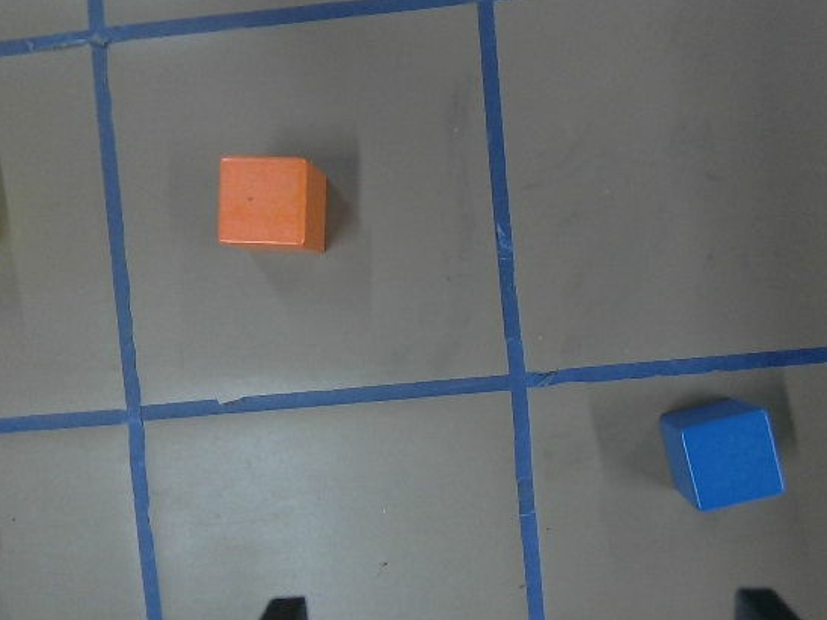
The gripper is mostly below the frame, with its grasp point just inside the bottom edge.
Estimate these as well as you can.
Checking alignment with the blue block: does the arm go left or right?
Right.

